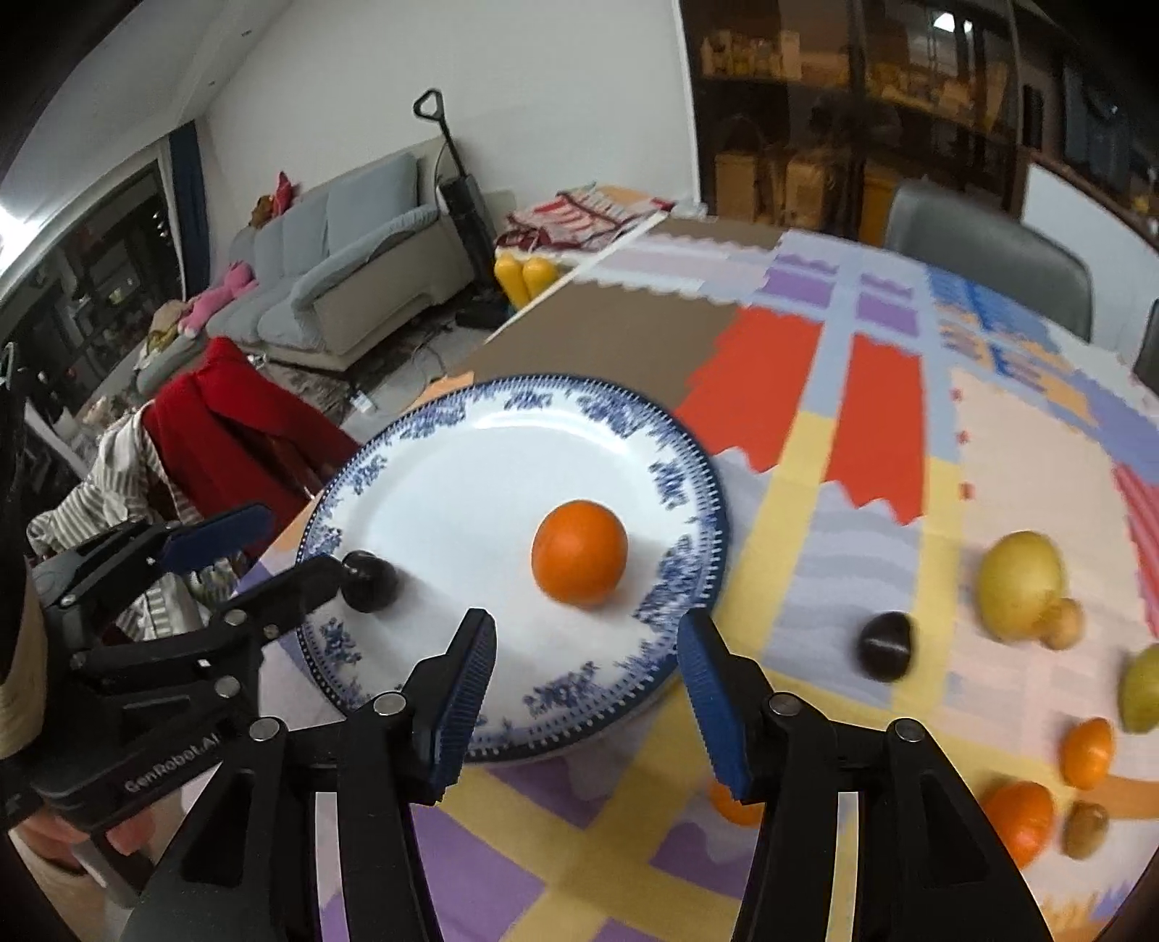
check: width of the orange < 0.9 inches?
no

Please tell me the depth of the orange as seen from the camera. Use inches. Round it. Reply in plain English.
The scene depth at the orange is 6 inches.

